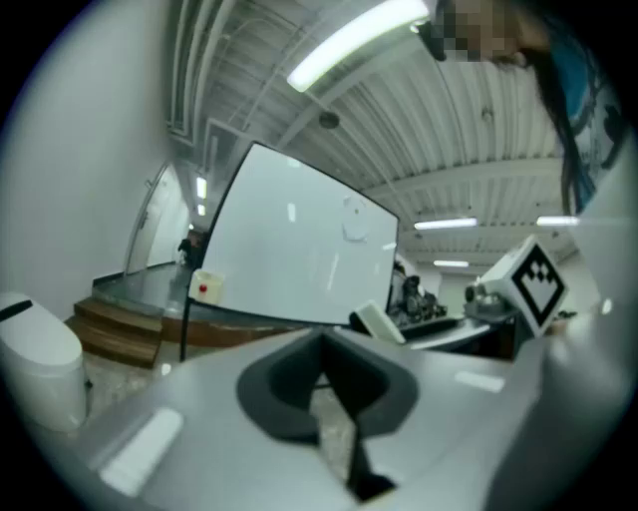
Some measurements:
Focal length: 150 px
- which is nearer, point x=411, y=244 or point x=189, y=328
- I'd say point x=189, y=328.
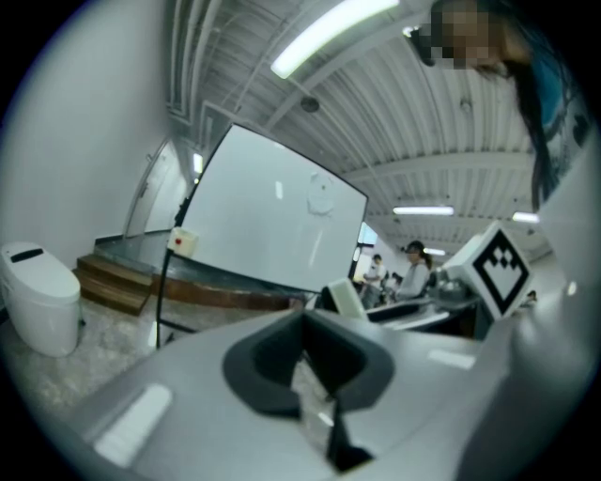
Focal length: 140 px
- which is nearer, point x=209, y=158 or point x=308, y=139
- I'd say point x=209, y=158.
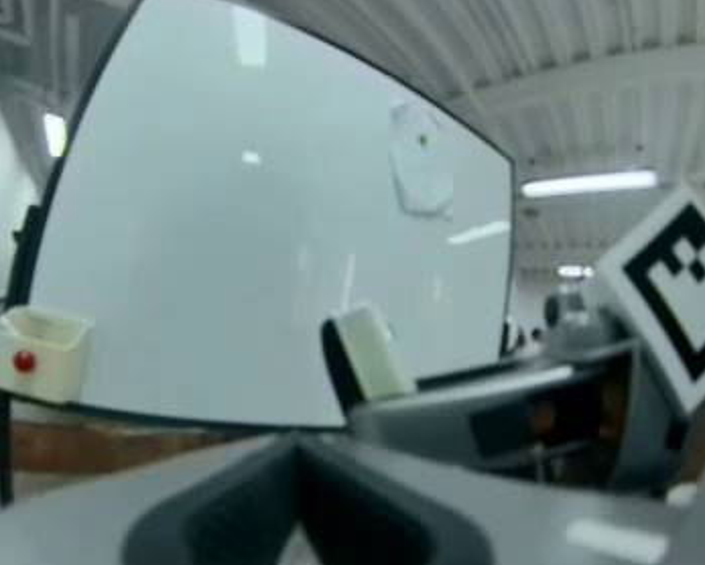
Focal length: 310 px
- which is nearer, point x=98, y=76 or point x=517, y=163
- I'd say point x=98, y=76.
